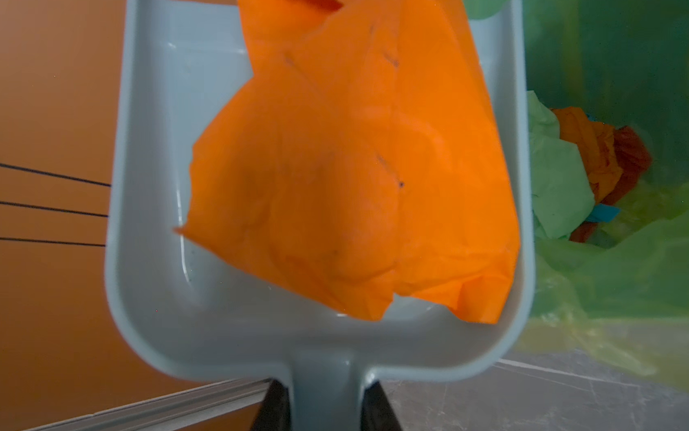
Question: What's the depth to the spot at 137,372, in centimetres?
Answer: About 42.3 cm from the camera.

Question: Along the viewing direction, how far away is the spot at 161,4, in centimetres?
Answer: 9.0 cm, roughly.

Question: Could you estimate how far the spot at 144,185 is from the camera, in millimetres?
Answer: Roughly 87 mm.

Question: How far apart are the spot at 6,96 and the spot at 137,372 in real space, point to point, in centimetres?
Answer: They're about 40.6 cm apart.

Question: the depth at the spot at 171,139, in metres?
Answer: About 0.095 m from the camera.

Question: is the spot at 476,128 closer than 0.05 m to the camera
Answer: nope

